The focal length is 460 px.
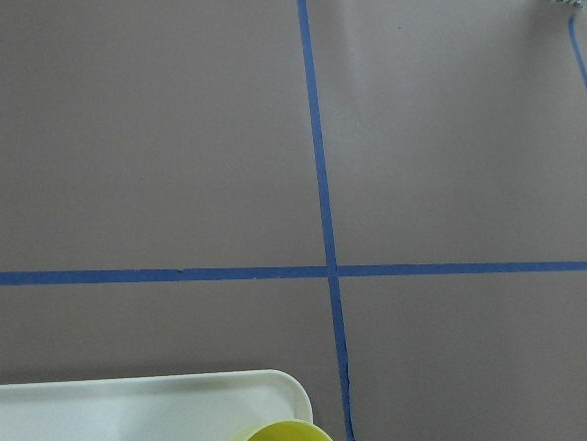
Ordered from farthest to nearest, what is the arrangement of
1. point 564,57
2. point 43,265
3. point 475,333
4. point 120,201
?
point 564,57 → point 475,333 → point 120,201 → point 43,265

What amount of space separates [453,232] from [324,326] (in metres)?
0.172

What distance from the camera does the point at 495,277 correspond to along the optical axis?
1.531 feet

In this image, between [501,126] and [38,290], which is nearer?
[38,290]

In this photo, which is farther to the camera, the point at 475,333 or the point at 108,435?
the point at 475,333

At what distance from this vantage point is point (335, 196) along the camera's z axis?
438 mm

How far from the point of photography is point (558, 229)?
51.4 centimetres

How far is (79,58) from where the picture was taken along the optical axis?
400mm

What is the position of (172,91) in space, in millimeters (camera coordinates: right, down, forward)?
(-110, -117, 419)

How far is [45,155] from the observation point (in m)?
0.366

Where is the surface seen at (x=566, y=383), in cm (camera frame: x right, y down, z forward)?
(26.5, 15.8, 45.4)

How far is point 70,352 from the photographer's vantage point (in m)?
0.329

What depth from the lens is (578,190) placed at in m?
0.543

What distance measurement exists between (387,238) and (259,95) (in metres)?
0.184

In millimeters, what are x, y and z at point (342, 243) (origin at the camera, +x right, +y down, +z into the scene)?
(45, 21, 425)

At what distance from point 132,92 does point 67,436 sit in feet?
0.908

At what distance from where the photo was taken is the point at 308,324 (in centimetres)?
39.1

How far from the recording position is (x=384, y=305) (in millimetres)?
419

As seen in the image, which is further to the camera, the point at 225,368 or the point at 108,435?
the point at 225,368

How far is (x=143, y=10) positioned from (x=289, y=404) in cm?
37.7

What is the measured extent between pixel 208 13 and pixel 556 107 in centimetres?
43.1

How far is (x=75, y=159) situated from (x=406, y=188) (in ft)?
1.001

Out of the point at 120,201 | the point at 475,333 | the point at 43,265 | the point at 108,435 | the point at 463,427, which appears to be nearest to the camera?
the point at 108,435
